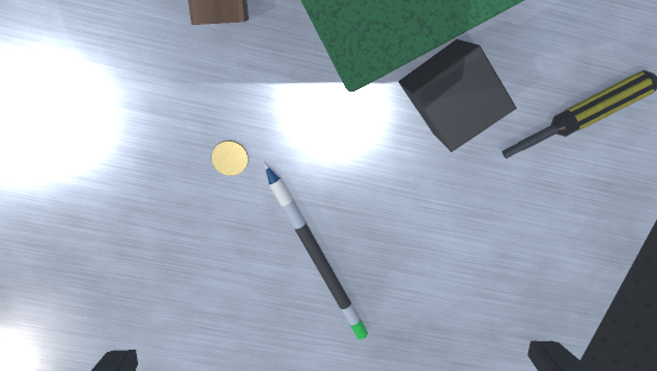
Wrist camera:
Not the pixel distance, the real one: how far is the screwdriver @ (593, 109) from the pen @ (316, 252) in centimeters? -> roughly 17.3 cm
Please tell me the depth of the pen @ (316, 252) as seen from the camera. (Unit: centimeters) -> roughly 29.3 cm
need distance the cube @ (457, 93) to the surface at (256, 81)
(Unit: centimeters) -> roughly 10.6 cm
